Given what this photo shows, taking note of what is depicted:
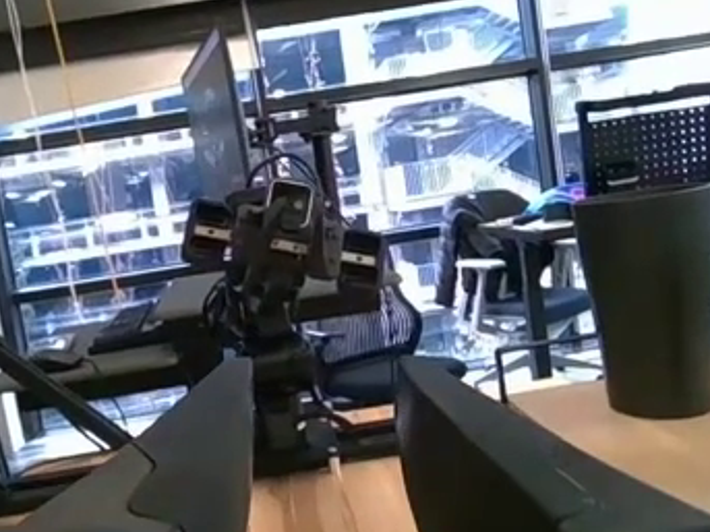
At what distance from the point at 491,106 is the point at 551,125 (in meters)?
0.389

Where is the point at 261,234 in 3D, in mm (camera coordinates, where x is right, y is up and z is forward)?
(-87, 29, 612)

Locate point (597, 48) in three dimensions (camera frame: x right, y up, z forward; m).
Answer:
(1.458, 1.328, 4.290)

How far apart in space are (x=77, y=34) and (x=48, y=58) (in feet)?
0.738

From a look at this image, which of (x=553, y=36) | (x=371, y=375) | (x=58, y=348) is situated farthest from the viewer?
(x=553, y=36)

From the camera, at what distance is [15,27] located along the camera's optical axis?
11.871 ft

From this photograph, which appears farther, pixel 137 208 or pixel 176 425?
pixel 137 208

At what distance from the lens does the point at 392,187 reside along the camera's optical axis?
412.8cm

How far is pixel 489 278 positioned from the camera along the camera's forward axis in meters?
3.581

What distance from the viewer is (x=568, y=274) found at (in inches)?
139.47

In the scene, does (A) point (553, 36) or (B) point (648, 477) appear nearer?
(B) point (648, 477)

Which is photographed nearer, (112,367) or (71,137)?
(112,367)

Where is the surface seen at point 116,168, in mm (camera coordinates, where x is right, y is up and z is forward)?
(-1422, 581, 3832)

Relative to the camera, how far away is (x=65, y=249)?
3.844 metres

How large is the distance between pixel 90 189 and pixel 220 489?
4105 millimetres

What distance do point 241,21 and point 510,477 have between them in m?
4.115

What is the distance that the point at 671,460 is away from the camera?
35.6 centimetres

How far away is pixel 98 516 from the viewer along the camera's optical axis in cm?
5.5

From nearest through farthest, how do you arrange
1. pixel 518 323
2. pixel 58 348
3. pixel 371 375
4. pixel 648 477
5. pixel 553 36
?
1. pixel 648 477
2. pixel 58 348
3. pixel 371 375
4. pixel 518 323
5. pixel 553 36

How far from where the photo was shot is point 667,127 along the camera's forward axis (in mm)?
2500

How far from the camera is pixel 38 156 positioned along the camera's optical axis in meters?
3.768

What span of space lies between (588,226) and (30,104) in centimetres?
400.9

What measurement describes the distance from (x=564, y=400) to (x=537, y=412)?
1.05 inches
